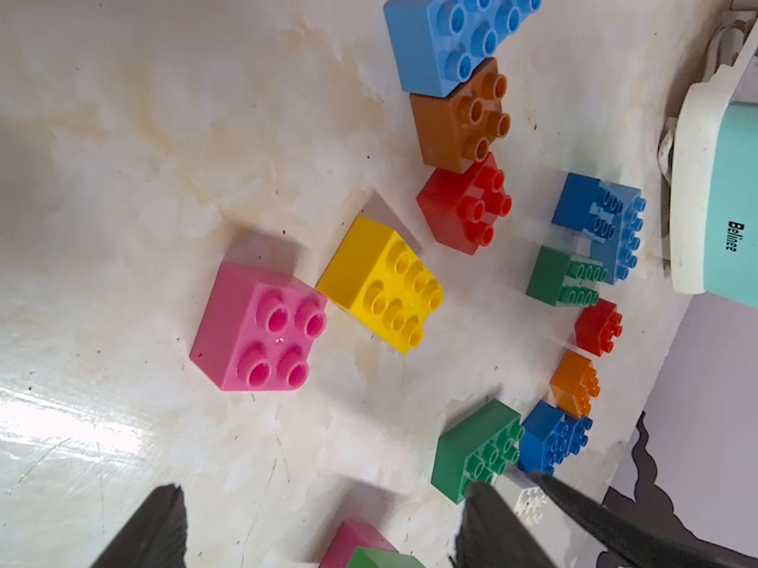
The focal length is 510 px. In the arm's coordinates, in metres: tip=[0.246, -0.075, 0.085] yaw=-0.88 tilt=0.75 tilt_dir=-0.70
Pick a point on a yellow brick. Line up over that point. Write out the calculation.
Yellow brick: at (374, 280)
Going straight down, the gripper lands at: (147, 351)
Gap right in the image ≈ 0.075 m
Gap up in the image ≈ 0.003 m
Image right, in the arm's axes = (cos(yaw), sin(yaw)) = (cos(-0.88), sin(-0.88)) = (0.637, -0.771)
Image up, in the arm's axes = (-sin(yaw), cos(yaw)) = (0.771, 0.637)
Move = gap right · image right + gap up · image up = 0.075 · (0.637, -0.771) + 0.003 · (0.771, 0.637) = (0.050, -0.056) m
Goal = tip + move = (0.246, -0.075) + (0.050, -0.056) = (0.296, -0.131) m
Distance to move = √(0.050² + (-0.056)²) = 0.075 m
Already lined up (within 0.02 m)? 0.075 ≥ 0.02, so no
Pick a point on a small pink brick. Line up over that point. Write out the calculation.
Small pink brick: at (263, 321)
Going straight down, the gripper lands at: (147, 351)
Gap right in the image ≈ 0.024 m
Gap up in the image ≈ 0.009 m
Image right, in the arm's axes = (cos(yaw), sin(yaw)) = (cos(-0.88), sin(-0.88)) = (0.637, -0.771)
Image up, in the arm's axes = (-sin(yaw), cos(yaw)) = (0.771, 0.637)
Move = gap right · image right + gap up · image up = 0.024 · (0.637, -0.771) + 0.009 · (0.771, 0.637) = (0.022, -0.013) m
Goal = tip + move = (0.246, -0.075) + (0.022, -0.013) = (0.268, -0.088) m
Distance to move = √(0.022² + (-0.013)²) = 0.026 m
Already lined up (within 0.02 m)? 0.026 ≥ 0.02, so no
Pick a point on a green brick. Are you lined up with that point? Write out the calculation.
Green brick: at (480, 445)
Going straight down, the gripper lands at: (147, 351)
Gap right in the image ≈ 0.177 m
Gap up in the image ≈ -0.127 m
Image right, in the arm's axes = (cos(yaw), sin(yaw)) = (cos(-0.88), sin(-0.88)) = (0.637, -0.771)
Image up, in the arm's axes = (-sin(yaw), cos(yaw)) = (0.771, 0.637)
Move = gap right · image right + gap up · image up = 0.177 · (0.637, -0.771) + (-0.127) · (0.771, 0.637) = (0.015, -0.217) m
Goal = tip + move = (0.246, -0.075) + (0.015, -0.217) = (0.261, -0.292) m
Distance to move = √(0.015² + (-0.217)²) = 0.218 m
Lined up (within 0.02 m)? 0.218 ≥ 0.02, so no
